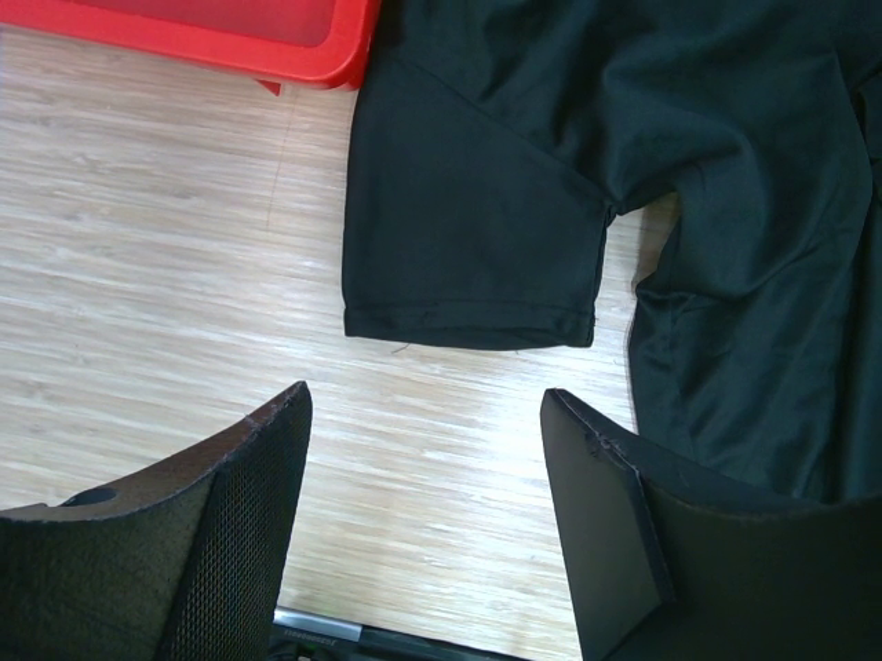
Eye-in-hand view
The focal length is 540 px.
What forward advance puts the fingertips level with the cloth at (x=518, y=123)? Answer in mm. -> Around 183 mm forward.
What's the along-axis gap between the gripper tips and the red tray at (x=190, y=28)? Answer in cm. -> 15.3 cm ahead.
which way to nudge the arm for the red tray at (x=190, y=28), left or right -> Left for the red tray at (x=190, y=28).
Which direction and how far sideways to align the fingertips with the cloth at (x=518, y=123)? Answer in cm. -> Approximately 4.5 cm to the right.
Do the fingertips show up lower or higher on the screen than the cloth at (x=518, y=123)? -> In the shot, the fingertips appear lower than the cloth at (x=518, y=123).
